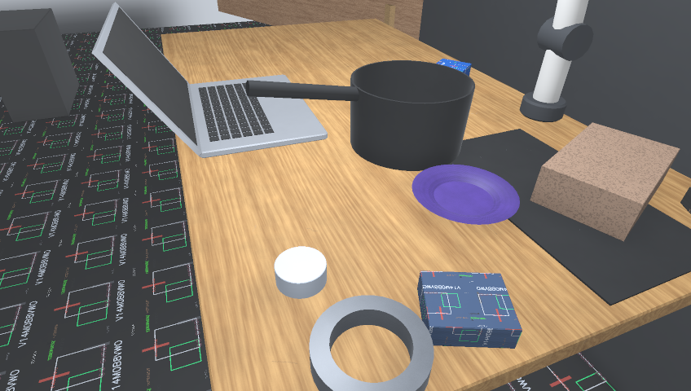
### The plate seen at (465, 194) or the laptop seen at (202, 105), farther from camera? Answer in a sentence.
The laptop is deeper.

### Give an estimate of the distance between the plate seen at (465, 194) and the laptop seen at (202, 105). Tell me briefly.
545 mm or so.

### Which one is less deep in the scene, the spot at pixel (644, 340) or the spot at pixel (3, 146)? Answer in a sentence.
The spot at pixel (644, 340) is closer.

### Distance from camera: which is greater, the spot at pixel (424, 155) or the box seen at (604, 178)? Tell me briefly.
Looks like the spot at pixel (424, 155).

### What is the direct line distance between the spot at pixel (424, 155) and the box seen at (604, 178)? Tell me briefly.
Roughly 242 mm.

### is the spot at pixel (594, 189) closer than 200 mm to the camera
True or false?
False.

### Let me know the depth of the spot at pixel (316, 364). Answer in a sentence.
Its depth is about 354 mm.

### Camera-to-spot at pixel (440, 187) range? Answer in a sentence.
I'd say 612 mm.

